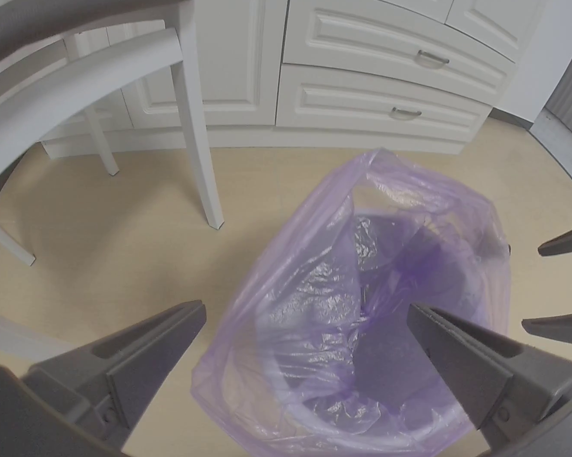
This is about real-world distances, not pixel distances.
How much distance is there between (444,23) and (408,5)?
0.127m

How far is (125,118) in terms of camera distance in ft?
1.594

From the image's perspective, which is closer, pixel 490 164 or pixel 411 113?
pixel 411 113

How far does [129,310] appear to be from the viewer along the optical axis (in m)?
0.369

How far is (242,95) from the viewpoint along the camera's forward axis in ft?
1.604

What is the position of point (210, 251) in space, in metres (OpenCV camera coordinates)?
(-0.156, 0.050, 0.455)

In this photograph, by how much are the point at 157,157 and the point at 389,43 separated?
2.298 ft

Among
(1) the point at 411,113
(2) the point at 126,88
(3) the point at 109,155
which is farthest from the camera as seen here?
(1) the point at 411,113

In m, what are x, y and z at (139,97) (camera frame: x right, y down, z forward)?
(-0.376, -0.312, 0.445)

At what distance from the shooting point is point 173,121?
520mm

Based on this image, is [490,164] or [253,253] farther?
[490,164]

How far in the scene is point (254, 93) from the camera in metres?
0.490

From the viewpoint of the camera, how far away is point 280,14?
0.331 metres

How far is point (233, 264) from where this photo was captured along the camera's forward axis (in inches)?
17.50

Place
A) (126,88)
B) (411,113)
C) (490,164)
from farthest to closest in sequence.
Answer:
(490,164) → (411,113) → (126,88)

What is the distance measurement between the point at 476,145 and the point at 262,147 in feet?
3.542

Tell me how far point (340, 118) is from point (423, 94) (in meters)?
0.269

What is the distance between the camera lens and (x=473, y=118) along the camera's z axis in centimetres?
59.0

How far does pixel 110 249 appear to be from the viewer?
427 millimetres

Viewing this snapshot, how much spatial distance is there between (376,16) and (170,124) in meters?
0.581

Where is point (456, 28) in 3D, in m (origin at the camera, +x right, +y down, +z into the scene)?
(0.437, -0.504, 0.331)

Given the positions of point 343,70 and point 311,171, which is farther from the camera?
point 311,171

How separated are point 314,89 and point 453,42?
41.3 centimetres
